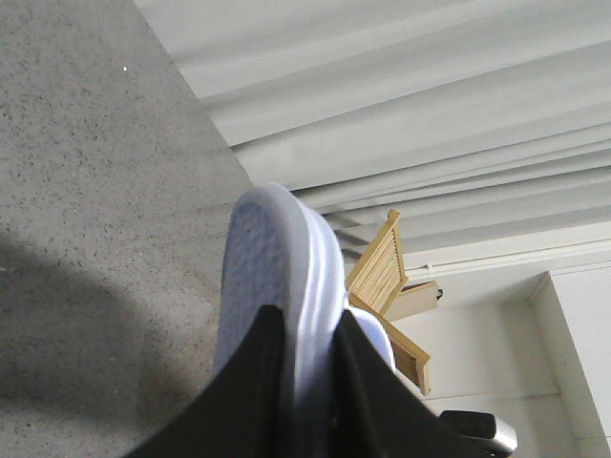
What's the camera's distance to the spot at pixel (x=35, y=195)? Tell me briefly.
0.343 meters or so.
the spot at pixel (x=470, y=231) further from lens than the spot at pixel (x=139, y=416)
yes
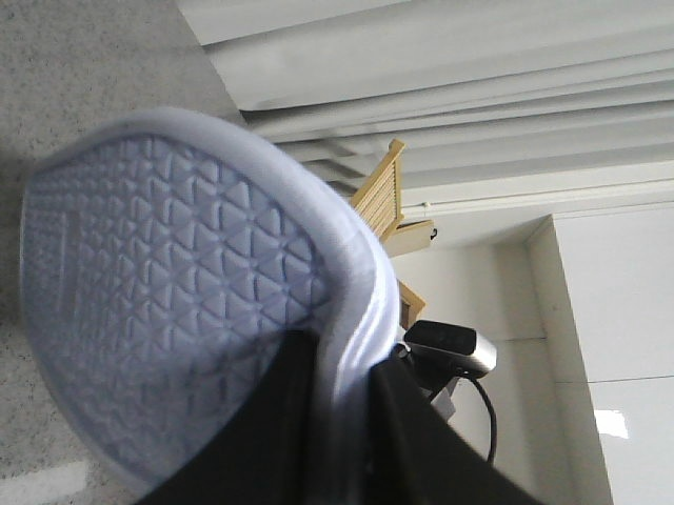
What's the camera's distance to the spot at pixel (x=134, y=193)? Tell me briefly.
0.148 meters or so.
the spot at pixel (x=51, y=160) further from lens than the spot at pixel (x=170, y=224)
yes
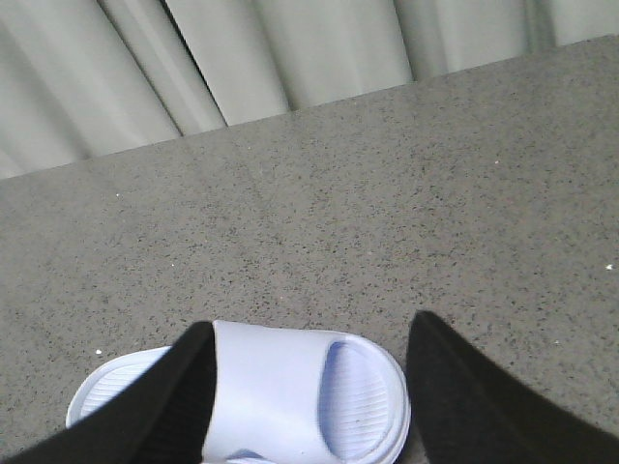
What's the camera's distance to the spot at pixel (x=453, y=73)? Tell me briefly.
0.584 meters or so.
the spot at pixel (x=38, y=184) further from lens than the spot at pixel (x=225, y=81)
yes
